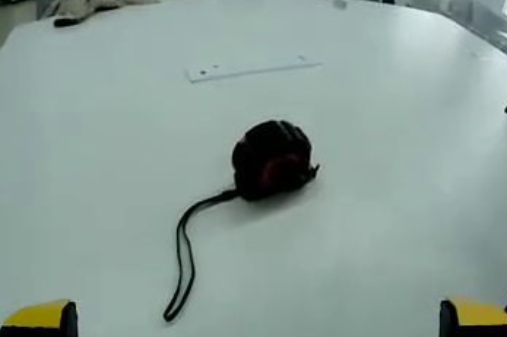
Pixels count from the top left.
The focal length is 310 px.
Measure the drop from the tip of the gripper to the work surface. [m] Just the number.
0.163
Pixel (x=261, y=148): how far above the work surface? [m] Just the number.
0.074
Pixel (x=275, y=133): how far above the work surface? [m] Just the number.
0.084
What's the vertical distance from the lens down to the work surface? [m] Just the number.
0.282
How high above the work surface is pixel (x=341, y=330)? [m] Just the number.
0.000
